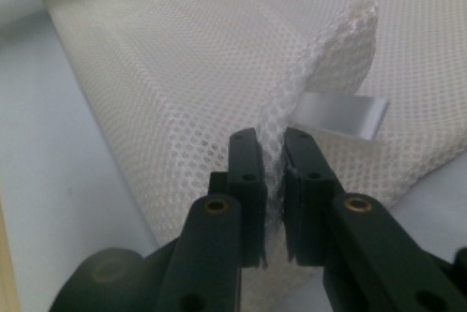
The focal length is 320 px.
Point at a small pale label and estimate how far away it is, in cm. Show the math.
Location: (341, 116)
Opposite edges: (336, 132), (342, 94)
Apparent size = √((342 − 336)² + (132 − 94)²) = 38 px
True size ≈ 1.7 cm
Depth = focal length × true size ÷ apparent size = 320 × 1.7 ÷ 38 = 14.3 cm
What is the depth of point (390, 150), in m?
0.142
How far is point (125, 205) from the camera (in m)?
0.178
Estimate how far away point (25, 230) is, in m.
0.182
